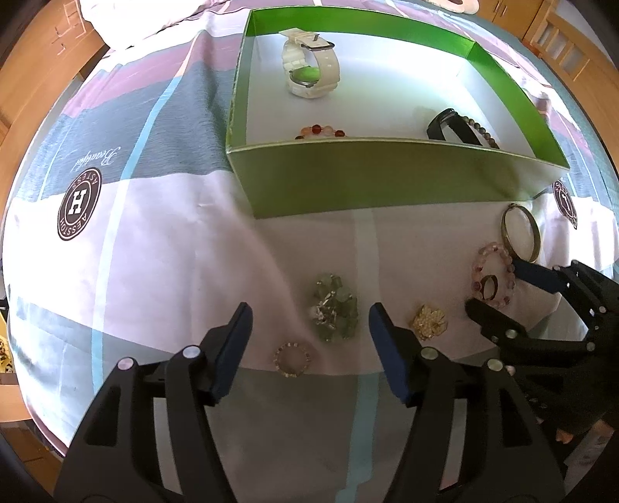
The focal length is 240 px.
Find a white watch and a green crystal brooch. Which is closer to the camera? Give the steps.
White watch: pixel (309, 65), depth: about 18.2 cm
Green crystal brooch: pixel (334, 307), depth: about 13.9 cm
Comparison: 13.9 < 18.2
Closer: green crystal brooch
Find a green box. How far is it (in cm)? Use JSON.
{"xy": [387, 181], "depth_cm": 12.4}
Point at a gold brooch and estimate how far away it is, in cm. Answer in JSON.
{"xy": [427, 321], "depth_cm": 13.0}
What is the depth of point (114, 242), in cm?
14.4
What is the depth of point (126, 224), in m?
0.15
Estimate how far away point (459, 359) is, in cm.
13.0
